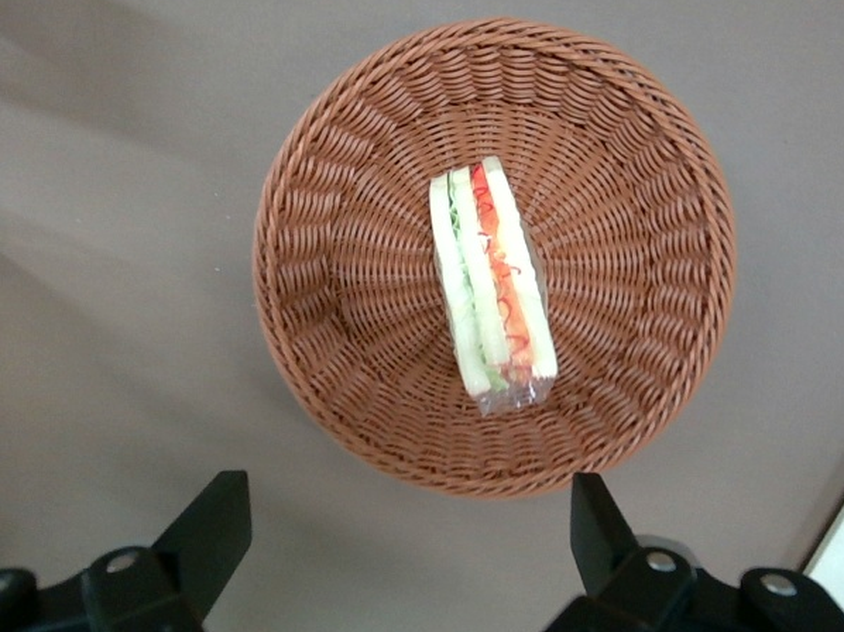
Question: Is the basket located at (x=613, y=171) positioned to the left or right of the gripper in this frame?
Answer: right

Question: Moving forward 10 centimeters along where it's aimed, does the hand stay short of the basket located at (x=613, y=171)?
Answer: Yes

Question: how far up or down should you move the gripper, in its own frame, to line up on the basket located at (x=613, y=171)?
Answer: Up by 10.6 centimeters

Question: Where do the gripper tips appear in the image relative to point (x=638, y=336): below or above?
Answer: Below

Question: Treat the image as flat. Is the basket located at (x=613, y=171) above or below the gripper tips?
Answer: Above

